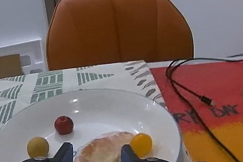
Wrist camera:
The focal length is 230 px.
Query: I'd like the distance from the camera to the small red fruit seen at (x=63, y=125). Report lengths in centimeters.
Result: 28.8
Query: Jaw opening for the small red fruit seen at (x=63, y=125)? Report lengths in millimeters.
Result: 25
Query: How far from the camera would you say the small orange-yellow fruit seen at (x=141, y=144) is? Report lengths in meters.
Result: 0.234
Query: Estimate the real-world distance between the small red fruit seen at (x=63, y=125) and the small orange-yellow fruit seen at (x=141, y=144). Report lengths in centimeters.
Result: 10.3
